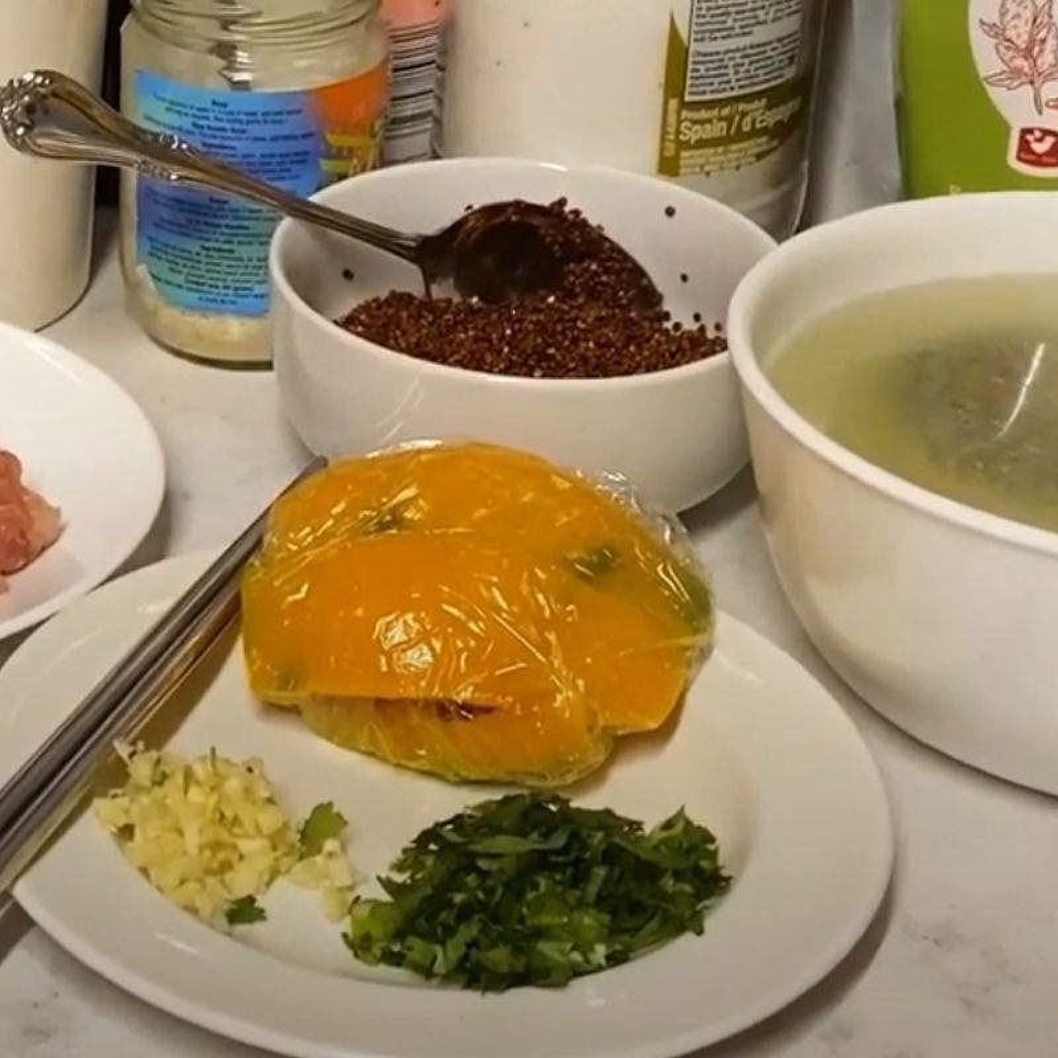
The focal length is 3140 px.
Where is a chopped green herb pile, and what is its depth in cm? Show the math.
Pixel: (536, 894)
Edges: (351, 921), (721, 868)
Apparent size = √((721 - 351)² + (921 - 868)²) = 374 px
True size ≈ 9.3 cm
Depth = focal length · true size / apparent size = 3140 · 9.3 / 374 = 78.1 cm
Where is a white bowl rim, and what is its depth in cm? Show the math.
Pixel: (487, 376)
Edges: (269, 265), (769, 253)
Apparent size = √((769 - 269)² + (265 - 253)²) = 500 px
True size ≈ 14.4 cm
Depth = focal length · true size / apparent size = 3140 · 14.4 / 500 = 90.4 cm
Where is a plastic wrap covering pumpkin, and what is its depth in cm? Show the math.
Pixel: (472, 611)
Edges: (242, 591), (706, 635)
Apparent size = √((706 - 242)² + (635 - 591)²) = 466 px
True size ≈ 12.4 cm
Depth = focal length · true size / apparent size = 3140 · 12.4 / 466 = 83.6 cm
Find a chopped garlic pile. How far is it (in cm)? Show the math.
Pixel: (220, 836)
Edges: (109, 794), (352, 886)
Apparent size = √((352 - 109)² + (886 - 794)²) = 260 px
True size ≈ 6.6 cm
Depth = focal length · true size / apparent size = 3140 · 6.6 / 260 = 79.7 cm
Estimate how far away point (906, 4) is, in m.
0.97
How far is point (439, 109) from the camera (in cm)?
103.7
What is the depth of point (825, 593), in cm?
82.8
